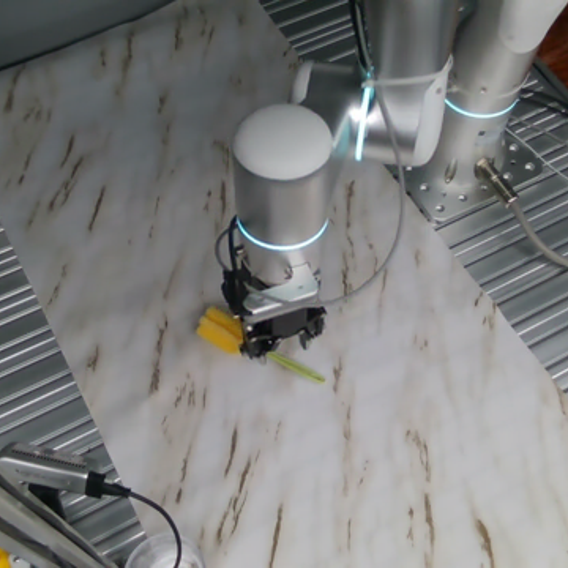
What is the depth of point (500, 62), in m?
0.985
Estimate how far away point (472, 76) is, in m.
1.022
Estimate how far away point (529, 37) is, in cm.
94.8
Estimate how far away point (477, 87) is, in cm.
103.4
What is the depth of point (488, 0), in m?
0.917
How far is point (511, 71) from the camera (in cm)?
100.4
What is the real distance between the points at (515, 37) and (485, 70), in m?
0.072
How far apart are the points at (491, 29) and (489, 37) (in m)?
0.013
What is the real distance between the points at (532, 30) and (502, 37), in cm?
3.7
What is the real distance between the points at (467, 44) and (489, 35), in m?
0.044
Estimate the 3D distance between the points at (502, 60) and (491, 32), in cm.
4.8
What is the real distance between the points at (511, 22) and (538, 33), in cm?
6.4
